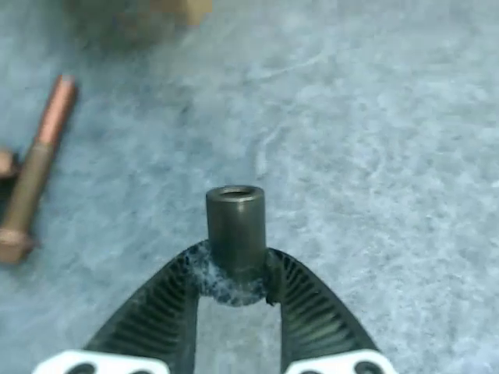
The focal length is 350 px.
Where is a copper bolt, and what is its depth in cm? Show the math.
Location: (16, 243)
Edge pixels: (9, 262), (62, 76)
Apparent size = √((62 - 9)² + (262 - 76)²) = 193 px
Physical size ≈ 7.6 cm
Distance from the camera = focal length × physical size / apparent size = 350 × 7.6 / 193 = 13.8 cm
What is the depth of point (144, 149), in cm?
14.8
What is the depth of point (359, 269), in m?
0.146
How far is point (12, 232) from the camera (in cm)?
13.4
